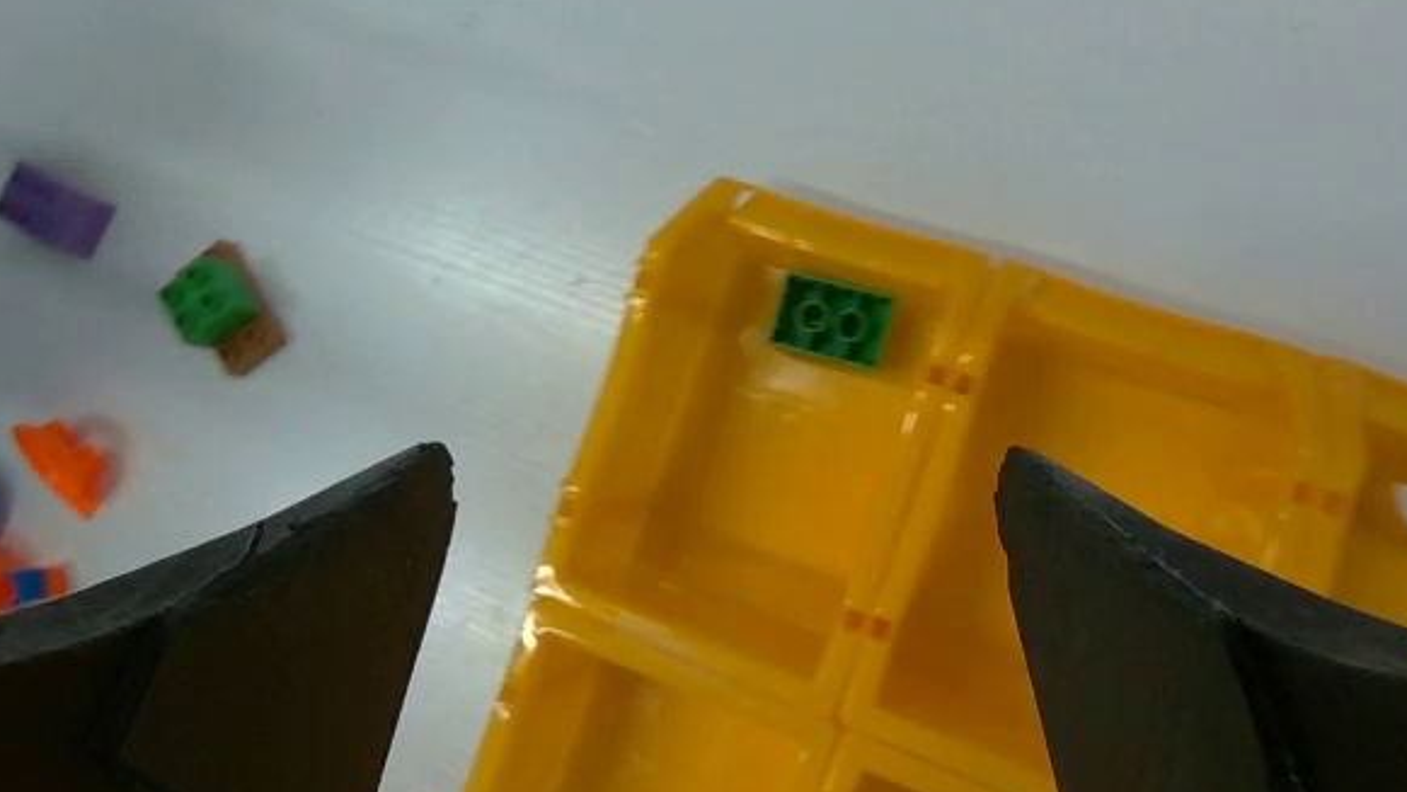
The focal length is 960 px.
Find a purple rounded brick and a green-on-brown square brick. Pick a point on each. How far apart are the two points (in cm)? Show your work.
Purple rounded brick: pixel (61, 216), depth ≈ 48.6 cm
Green-on-brown square brick: pixel (211, 301), depth ≈ 44.9 cm
Gap in the image plane ≈ 11.0 cm
Depth gap = 48.6 − 44.9 = 3.7 cm
Distance = √(gap in the image plane² + depth gap²) = √(11.0² + 3.7²) = 11.6 cm
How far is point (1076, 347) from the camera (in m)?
0.37
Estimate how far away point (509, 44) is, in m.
0.47
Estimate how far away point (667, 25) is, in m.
0.45
